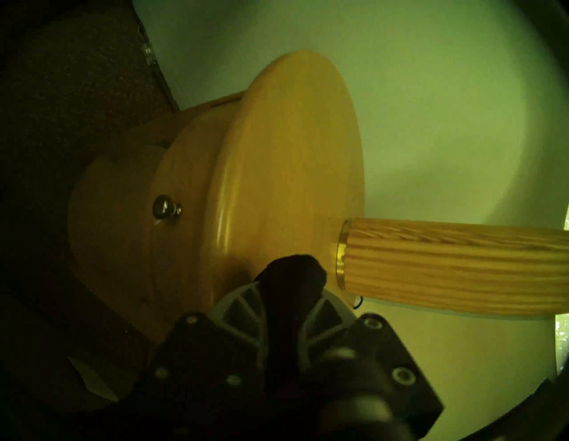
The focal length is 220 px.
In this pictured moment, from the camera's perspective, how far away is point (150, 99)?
25.19 inches

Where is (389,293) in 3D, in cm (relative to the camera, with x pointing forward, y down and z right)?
(27.5, 9.9, 14.3)

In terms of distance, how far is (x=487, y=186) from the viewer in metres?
0.472

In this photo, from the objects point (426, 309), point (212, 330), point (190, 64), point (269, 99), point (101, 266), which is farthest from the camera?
point (426, 309)

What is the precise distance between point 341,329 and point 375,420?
39 millimetres

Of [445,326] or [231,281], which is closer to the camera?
[231,281]

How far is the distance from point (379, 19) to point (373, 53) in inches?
2.88

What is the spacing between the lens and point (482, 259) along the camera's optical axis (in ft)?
0.698

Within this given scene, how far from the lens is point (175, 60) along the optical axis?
1.983 ft

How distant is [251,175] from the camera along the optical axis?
0.414 ft

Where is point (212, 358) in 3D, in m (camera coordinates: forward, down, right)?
(0.063, 0.044, -0.022)

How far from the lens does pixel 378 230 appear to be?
0.290 meters

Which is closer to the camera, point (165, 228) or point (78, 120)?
point (165, 228)

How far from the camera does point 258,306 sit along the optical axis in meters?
0.097

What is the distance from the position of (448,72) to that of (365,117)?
209 millimetres

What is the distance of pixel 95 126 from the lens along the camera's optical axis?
502 mm

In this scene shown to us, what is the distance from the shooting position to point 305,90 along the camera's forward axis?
186mm

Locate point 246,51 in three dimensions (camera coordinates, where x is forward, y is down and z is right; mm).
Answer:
(515, -440, -94)

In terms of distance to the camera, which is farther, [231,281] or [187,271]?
[187,271]

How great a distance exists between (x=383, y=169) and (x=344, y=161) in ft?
1.059

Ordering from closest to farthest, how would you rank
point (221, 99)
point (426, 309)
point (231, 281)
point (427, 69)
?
point (231, 281)
point (221, 99)
point (427, 69)
point (426, 309)

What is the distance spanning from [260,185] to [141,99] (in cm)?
74.0

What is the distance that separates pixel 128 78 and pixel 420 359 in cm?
150.4
